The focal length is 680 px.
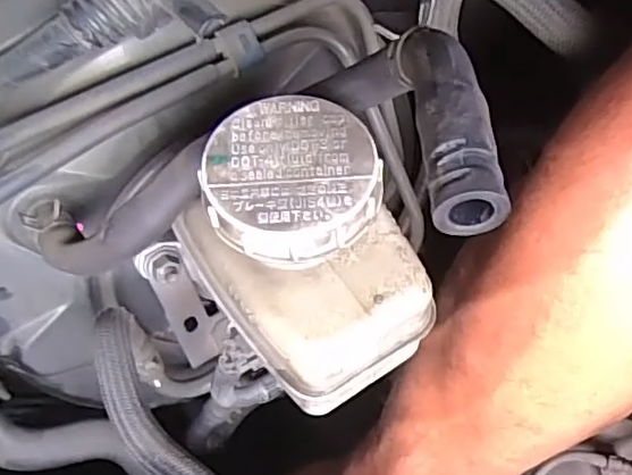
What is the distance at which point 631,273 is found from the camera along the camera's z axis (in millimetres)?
204

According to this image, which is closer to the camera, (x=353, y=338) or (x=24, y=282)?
(x=353, y=338)

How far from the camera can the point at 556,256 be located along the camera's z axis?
21.2 centimetres

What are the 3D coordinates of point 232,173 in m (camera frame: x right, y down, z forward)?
(-0.025, -0.019, 0.205)

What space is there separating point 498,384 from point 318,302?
0.080 m

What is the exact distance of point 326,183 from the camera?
0.202 metres

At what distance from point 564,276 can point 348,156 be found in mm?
77

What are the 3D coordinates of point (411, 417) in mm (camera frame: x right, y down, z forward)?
(42, 79, 299)

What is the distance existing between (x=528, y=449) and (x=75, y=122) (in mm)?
215

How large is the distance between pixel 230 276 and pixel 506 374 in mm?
105

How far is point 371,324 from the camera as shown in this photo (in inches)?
8.60

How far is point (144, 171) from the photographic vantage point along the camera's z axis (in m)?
0.298

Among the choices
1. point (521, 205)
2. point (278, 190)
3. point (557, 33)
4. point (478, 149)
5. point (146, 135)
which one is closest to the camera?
point (478, 149)

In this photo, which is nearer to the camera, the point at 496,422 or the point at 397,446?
the point at 496,422

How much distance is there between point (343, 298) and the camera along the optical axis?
219 mm

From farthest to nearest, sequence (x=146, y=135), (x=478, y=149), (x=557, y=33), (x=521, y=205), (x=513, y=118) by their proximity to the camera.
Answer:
1. (x=513, y=118)
2. (x=146, y=135)
3. (x=557, y=33)
4. (x=521, y=205)
5. (x=478, y=149)

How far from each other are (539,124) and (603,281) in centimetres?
18.7

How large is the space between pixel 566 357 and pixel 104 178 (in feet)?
0.643

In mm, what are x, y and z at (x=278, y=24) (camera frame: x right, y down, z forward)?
(-16, -89, 284)

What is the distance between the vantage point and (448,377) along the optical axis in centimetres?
27.2

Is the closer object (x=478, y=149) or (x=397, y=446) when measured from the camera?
(x=478, y=149)

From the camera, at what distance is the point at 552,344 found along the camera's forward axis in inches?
8.89

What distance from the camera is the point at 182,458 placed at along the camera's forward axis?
256 mm
